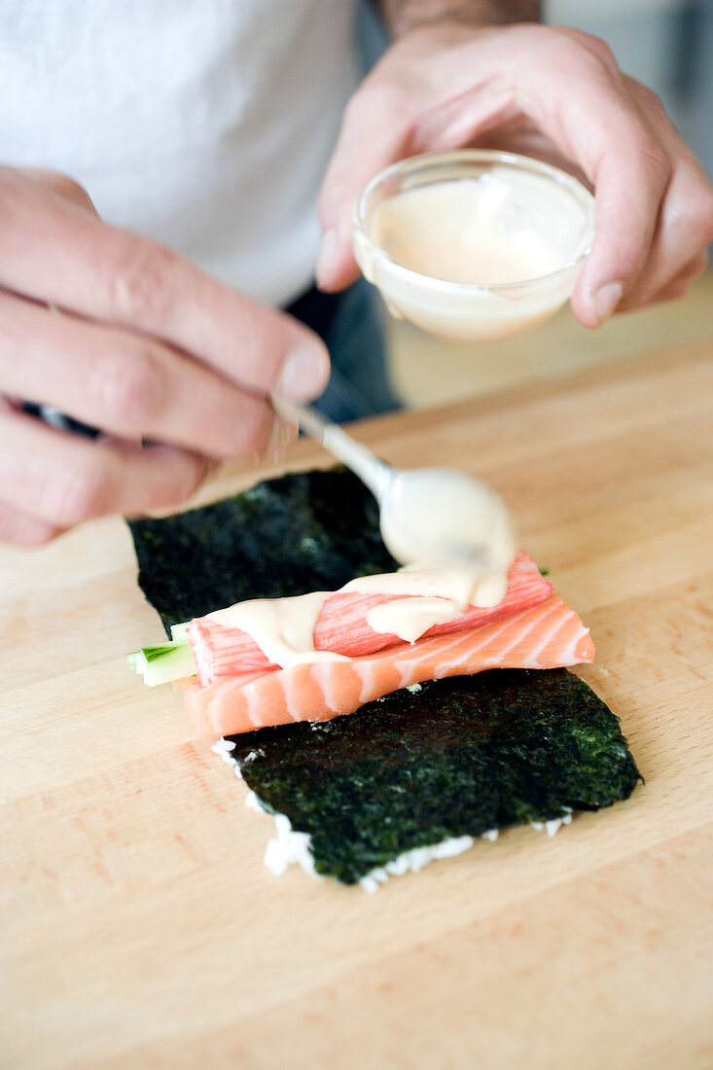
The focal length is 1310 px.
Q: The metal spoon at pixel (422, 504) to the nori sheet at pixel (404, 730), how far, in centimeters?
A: 6.5 centimeters.
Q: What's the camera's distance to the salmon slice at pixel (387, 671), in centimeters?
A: 36.8 centimeters.
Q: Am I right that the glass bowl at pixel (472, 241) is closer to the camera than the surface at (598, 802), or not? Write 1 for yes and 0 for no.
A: 0
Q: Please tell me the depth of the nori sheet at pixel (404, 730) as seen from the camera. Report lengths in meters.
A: 0.366 meters.
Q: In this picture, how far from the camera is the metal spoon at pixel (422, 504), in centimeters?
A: 34.7 centimeters.
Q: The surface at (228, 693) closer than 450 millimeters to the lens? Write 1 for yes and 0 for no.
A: 1
